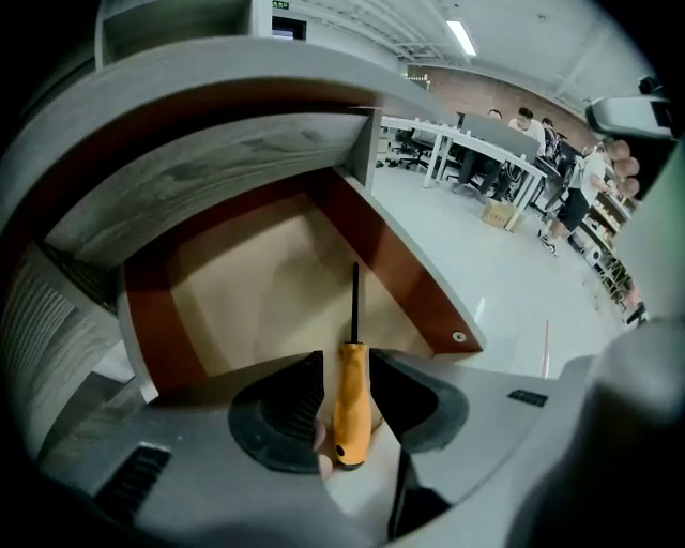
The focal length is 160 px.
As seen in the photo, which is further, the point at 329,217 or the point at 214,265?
the point at 329,217

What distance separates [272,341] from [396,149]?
15.229 ft

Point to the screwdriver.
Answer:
(351,398)

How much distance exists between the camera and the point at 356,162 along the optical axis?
0.13m

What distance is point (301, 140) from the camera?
0.08 metres

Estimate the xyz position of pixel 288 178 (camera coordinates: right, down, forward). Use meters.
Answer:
(-0.057, -0.097, 0.148)

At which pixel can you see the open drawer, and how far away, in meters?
(398, 265), 0.132 meters

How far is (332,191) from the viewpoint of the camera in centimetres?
14.6

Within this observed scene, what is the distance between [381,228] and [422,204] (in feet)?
5.69

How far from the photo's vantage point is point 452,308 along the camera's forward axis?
109 mm

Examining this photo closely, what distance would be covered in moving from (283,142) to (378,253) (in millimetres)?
111

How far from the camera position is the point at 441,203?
158.0 cm

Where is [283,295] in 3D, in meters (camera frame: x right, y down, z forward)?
(-0.051, 0.020, 0.129)

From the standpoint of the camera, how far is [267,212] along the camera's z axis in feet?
0.51

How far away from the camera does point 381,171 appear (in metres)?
2.17

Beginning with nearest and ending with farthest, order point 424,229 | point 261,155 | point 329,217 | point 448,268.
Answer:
1. point 261,155
2. point 329,217
3. point 448,268
4. point 424,229

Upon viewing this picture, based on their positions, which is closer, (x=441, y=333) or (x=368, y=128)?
(x=368, y=128)

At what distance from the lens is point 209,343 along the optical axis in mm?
96

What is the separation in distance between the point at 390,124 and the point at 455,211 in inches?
55.06
